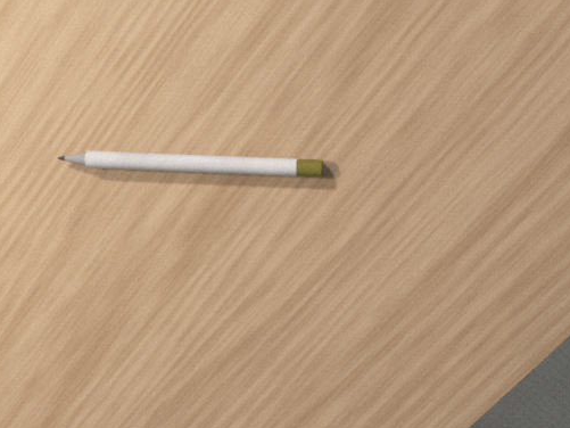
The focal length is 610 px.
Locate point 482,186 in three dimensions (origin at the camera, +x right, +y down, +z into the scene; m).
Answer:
(0.111, -0.016, 0.338)

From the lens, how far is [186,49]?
32.4 cm

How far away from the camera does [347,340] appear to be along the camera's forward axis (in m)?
0.376

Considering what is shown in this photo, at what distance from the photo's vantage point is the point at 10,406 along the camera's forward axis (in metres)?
0.407

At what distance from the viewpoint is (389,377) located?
1.256 ft

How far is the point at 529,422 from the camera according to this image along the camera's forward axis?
1.427m

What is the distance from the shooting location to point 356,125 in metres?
0.332

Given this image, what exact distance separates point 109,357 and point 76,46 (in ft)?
0.620

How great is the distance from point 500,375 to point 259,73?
9.19 inches

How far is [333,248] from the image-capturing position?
1.170ft

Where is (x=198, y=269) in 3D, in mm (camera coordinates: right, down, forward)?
(-51, 32, 366)

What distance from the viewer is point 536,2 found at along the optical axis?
0.305 meters
